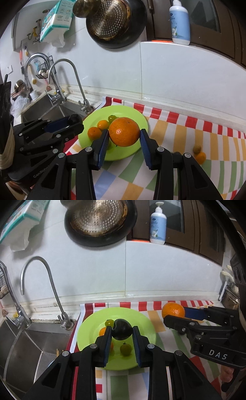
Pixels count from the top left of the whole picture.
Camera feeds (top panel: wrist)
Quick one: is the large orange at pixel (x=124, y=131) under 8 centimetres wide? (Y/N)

Y

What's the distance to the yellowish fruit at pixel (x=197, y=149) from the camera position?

17.6 centimetres

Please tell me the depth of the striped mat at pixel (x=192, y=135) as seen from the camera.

23.3 centimetres

